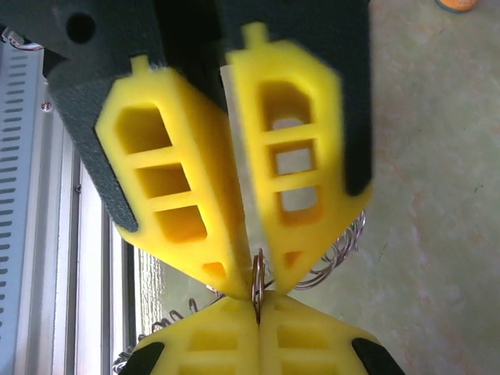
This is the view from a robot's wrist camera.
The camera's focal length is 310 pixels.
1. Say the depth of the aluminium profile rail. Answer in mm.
The aluminium profile rail sits about 267 mm away.
